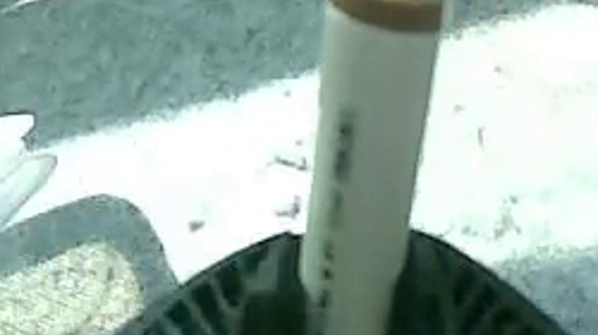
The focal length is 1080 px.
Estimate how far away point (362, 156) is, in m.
0.113
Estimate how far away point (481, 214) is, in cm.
31.9
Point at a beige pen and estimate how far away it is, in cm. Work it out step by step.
Position in the image: (362, 84)
Edges: (305, 235), (407, 248)
Size in pixels = √((407 − 305)² + (248 − 235)²) = 103 px
Physical size ≈ 1.1 cm
Depth = focal length × physical size ÷ size in pixels = 1080 × 1.1 ÷ 103 = 11.5 cm
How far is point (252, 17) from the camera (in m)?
0.380
